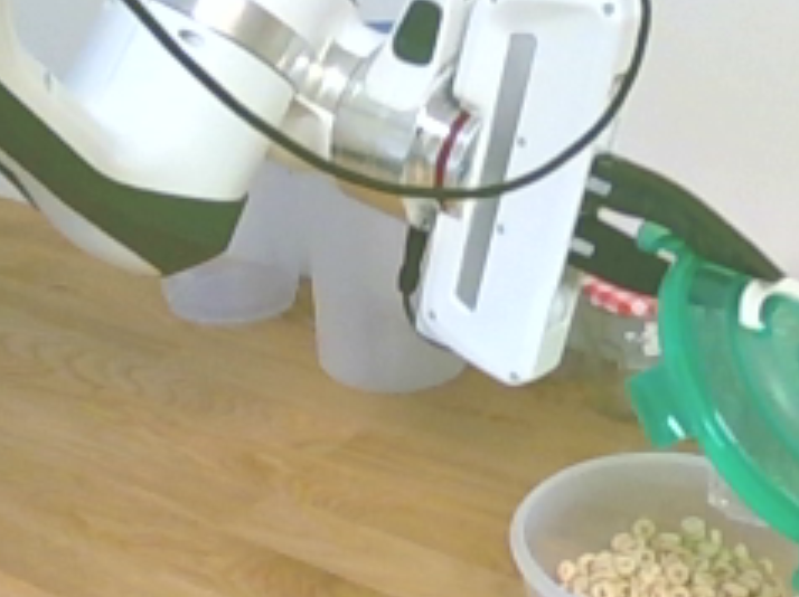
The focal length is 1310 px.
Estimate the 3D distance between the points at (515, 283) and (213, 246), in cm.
14.8
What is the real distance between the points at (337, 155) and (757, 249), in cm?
21.2
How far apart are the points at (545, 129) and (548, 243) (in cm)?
5.5
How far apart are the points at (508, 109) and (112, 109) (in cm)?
18.1
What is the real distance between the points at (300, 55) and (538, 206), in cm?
13.1
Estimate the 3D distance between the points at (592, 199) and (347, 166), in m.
0.12
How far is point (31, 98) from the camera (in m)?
0.50
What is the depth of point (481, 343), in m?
0.68
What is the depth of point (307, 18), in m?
0.60
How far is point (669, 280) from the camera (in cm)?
61.4
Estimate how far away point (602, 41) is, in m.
0.58
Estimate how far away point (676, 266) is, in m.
0.61
